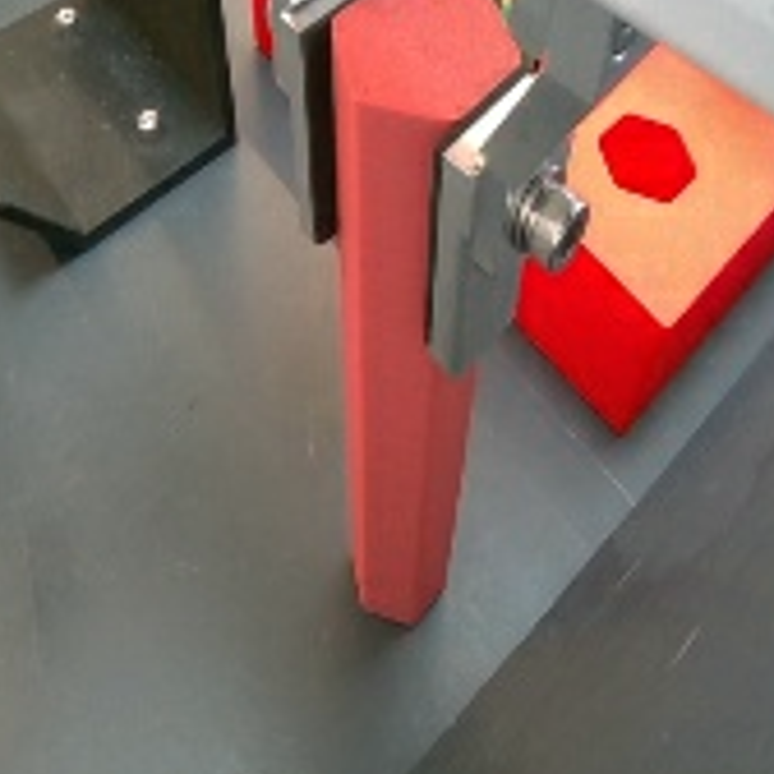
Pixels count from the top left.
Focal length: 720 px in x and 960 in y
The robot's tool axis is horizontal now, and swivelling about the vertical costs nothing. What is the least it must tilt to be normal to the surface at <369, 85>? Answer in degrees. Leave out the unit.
89
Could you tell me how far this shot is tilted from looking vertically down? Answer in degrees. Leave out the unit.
35
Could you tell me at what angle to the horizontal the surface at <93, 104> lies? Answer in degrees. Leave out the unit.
1
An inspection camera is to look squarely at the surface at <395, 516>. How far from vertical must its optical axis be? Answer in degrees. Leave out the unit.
86
